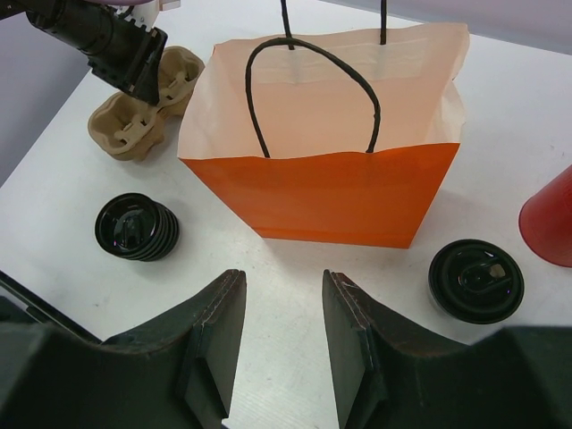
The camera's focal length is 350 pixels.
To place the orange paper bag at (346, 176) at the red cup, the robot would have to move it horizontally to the right in the image.
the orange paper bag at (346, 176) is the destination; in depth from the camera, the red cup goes closer
